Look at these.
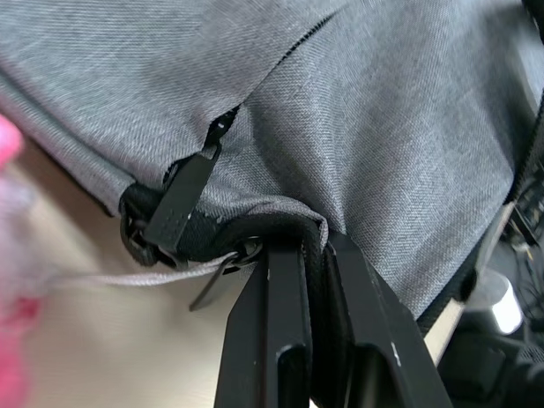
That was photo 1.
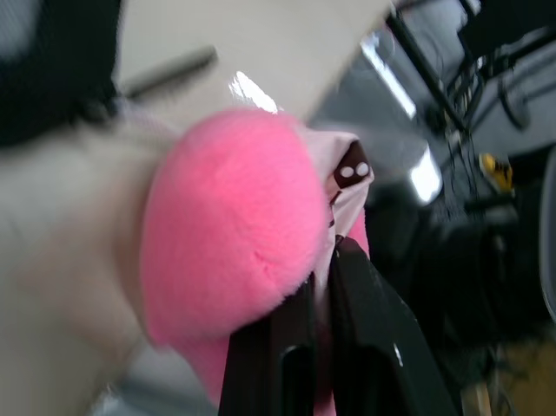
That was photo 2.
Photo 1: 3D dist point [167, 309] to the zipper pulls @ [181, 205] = 72 mm
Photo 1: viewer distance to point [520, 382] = 294 mm
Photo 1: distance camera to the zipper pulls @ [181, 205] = 83 mm
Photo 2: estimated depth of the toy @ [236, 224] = 62 mm
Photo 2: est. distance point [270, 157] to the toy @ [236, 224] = 15 mm
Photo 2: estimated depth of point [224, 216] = 63 mm
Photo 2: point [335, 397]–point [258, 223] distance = 36 mm
